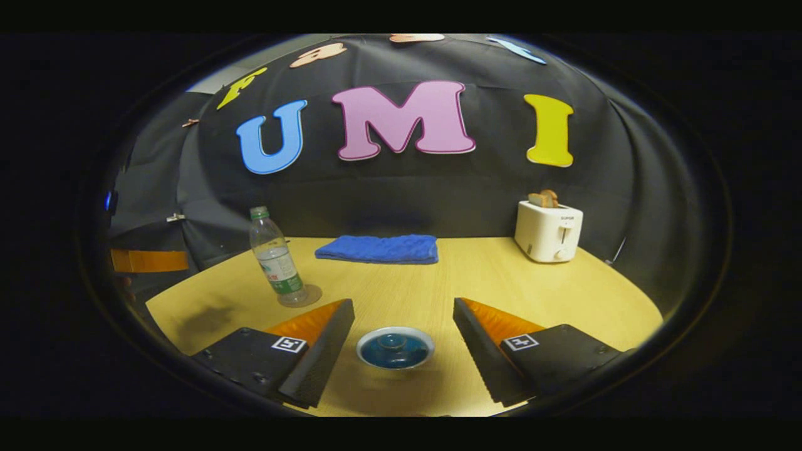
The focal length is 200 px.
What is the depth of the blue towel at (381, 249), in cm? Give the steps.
Real span ~ 33.6 cm
Edge pixels: (317, 249), (437, 249)
Apparent span = 437 - 317 = 120 px
Depth = focal length * real span / apparent span = 200 * 33.6 / 120 = 56.0 cm
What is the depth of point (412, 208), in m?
0.597
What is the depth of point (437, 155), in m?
0.504
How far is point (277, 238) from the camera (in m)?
0.283
